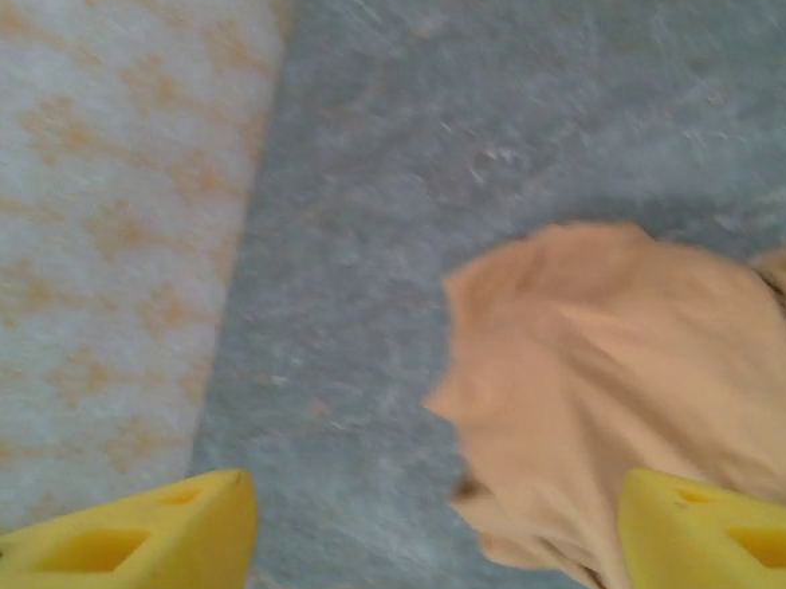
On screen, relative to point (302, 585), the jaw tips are higher.
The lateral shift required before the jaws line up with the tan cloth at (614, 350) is 0.073 m right.
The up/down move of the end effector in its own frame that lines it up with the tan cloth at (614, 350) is 0.041 m down.
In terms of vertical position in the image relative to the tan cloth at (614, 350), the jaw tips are further down.
